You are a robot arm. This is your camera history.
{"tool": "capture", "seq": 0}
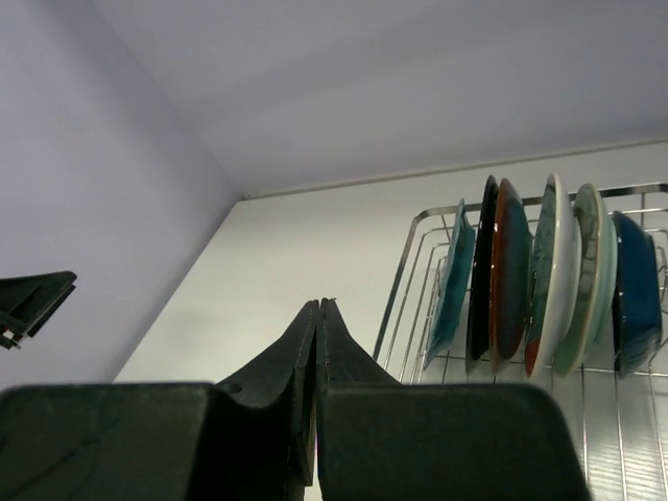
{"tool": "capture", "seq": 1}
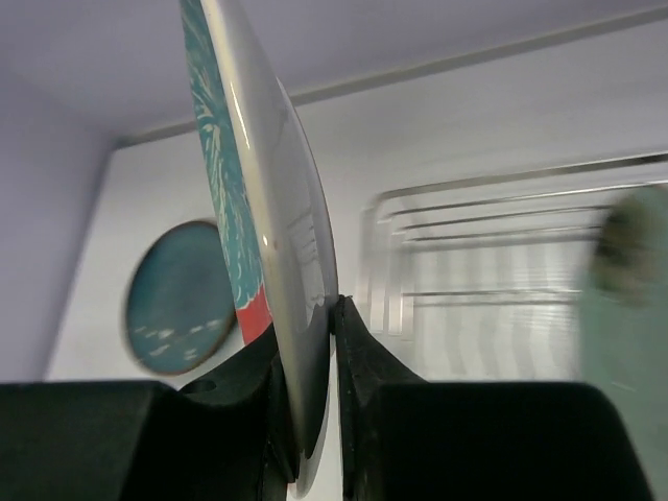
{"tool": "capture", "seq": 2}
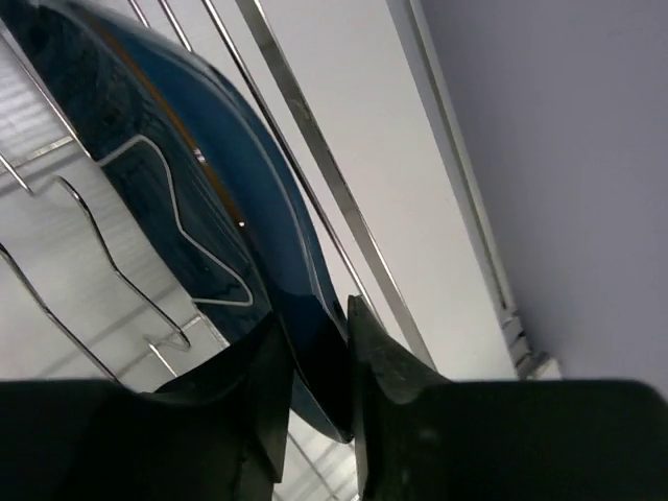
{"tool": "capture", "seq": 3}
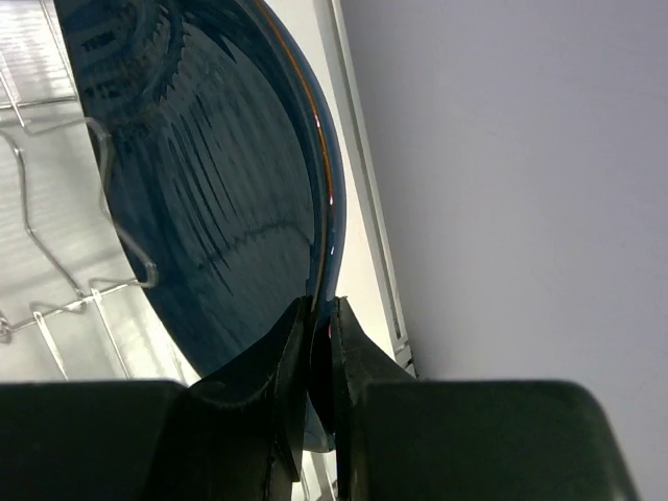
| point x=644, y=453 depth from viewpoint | 39 cm |
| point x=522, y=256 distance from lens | 39 cm |
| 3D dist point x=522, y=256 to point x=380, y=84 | 22 cm |
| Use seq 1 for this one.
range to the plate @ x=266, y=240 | 10 cm |
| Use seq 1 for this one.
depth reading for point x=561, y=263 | 41 cm |
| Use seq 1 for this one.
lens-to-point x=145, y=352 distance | 57 cm |
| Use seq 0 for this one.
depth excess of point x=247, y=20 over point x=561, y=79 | 11 cm |
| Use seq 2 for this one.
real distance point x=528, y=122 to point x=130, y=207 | 31 cm |
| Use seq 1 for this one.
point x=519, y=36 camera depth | 50 cm |
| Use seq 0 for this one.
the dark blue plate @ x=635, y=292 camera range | 34 cm |
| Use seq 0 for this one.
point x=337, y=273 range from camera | 76 cm |
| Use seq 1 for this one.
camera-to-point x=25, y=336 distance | 69 cm |
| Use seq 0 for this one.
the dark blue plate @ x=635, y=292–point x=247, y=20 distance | 75 cm |
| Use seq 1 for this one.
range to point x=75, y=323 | 72 cm |
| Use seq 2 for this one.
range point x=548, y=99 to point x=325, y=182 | 19 cm |
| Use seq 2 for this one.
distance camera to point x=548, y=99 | 32 cm |
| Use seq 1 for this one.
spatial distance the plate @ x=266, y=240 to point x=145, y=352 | 55 cm |
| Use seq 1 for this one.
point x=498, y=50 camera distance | 53 cm |
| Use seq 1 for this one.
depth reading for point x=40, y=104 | 71 cm |
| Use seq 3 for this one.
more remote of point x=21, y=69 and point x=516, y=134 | point x=516, y=134 |
